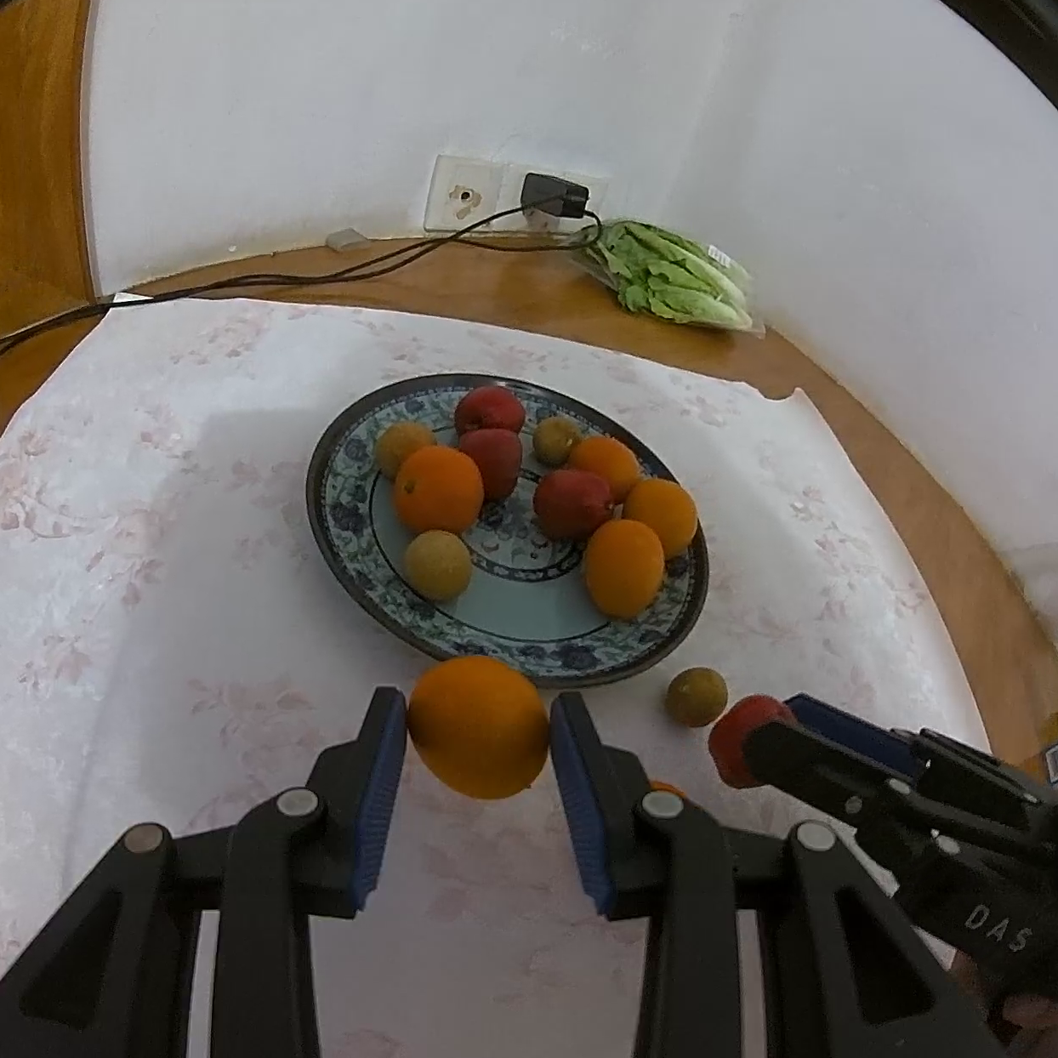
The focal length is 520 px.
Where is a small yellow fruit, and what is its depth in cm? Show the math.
Pixel: (435, 559)
Opposite edges: (433, 530), (442, 600)
Size in the image = √((442 - 433)² + (600 - 530)²) = 71 px
True size ≈ 2.5 cm
Depth = focal length × true size / size in the image = 520 × 2.5 / 71 = 18.3 cm
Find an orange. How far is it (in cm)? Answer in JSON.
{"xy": [478, 719], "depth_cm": 11.5}
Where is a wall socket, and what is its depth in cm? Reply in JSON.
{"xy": [469, 190], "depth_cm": 44.7}
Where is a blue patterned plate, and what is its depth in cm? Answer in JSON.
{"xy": [526, 608], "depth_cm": 19.7}
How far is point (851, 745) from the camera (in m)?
0.134
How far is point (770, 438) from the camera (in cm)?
34.6
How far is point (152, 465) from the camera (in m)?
0.205
